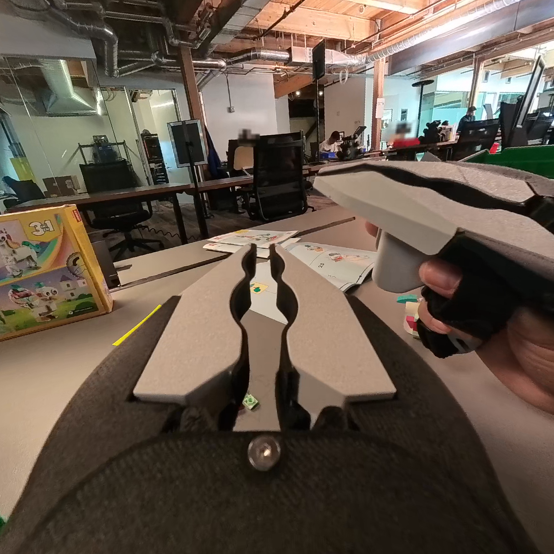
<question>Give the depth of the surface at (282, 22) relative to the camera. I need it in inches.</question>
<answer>193.8</answer>
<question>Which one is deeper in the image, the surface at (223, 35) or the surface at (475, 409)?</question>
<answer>surface at (223, 35)</answer>
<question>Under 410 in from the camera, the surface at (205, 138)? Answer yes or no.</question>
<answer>Yes</answer>
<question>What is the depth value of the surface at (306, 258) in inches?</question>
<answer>17.0</answer>
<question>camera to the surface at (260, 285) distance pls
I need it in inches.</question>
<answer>14.7</answer>
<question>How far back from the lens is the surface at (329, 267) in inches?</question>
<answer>15.8</answer>
